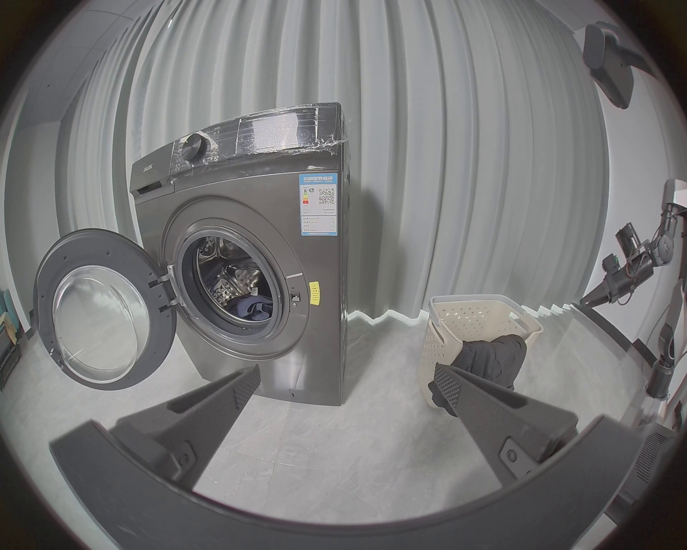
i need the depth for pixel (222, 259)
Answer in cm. Approximately 71.8 centimeters.
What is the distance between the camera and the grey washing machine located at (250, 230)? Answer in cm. Approximately 35.4 centimeters.
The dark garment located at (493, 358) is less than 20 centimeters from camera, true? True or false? False.
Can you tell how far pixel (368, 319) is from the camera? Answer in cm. Approximately 107.7 centimeters.
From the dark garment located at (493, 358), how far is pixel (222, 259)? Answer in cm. Approximately 102.5 centimeters.
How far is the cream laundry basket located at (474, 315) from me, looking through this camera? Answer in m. Approximately 0.661 meters.
